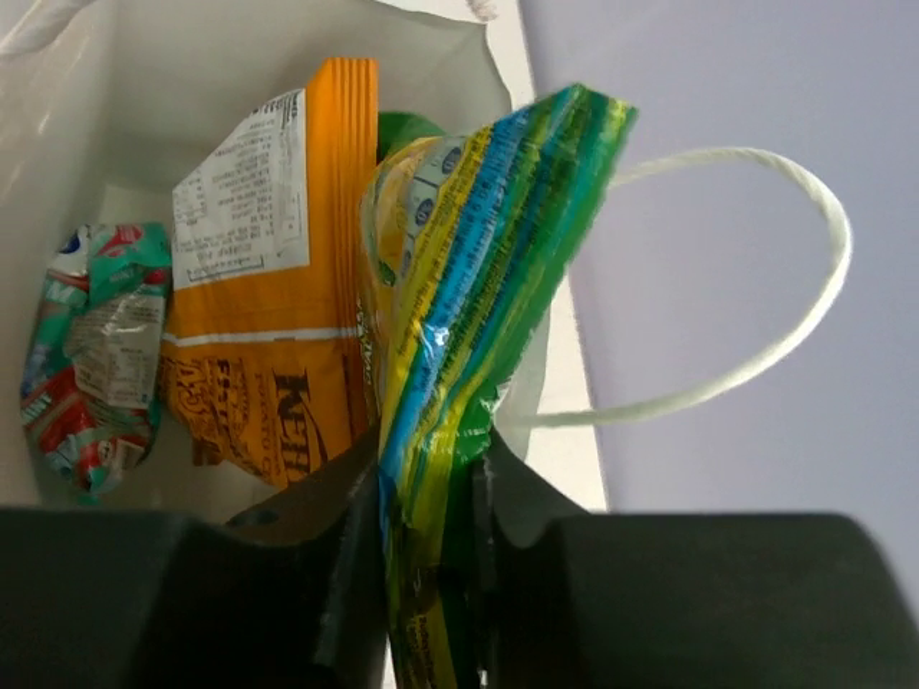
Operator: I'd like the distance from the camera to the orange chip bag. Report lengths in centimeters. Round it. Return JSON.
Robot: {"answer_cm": 20}
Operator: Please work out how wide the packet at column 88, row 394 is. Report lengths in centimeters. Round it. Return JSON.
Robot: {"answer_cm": 6}
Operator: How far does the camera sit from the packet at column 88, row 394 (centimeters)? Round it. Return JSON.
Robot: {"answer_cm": 26}
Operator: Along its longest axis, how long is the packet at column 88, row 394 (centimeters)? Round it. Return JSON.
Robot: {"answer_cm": 12}
